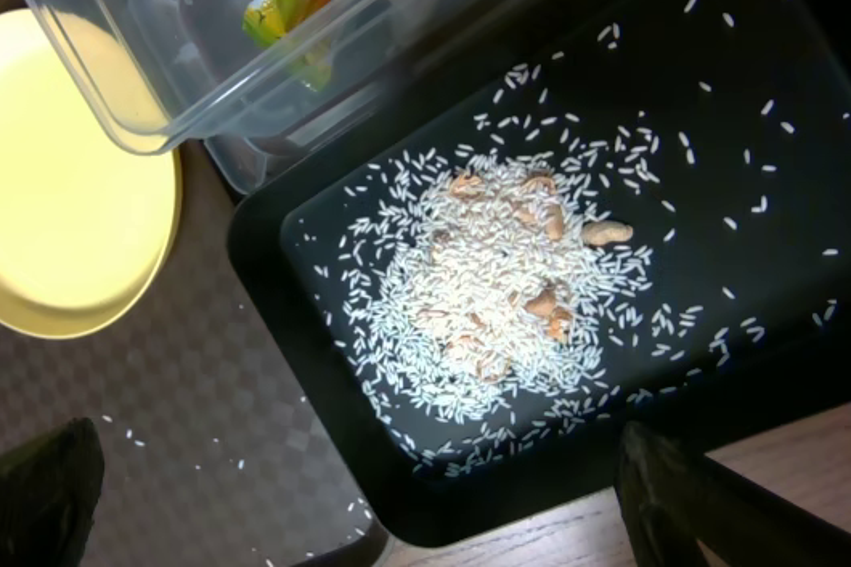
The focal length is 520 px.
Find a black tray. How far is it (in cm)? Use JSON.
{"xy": [765, 60], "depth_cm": 21.1}
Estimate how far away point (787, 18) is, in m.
0.207
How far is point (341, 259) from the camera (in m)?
0.273
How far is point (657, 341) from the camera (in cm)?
23.6
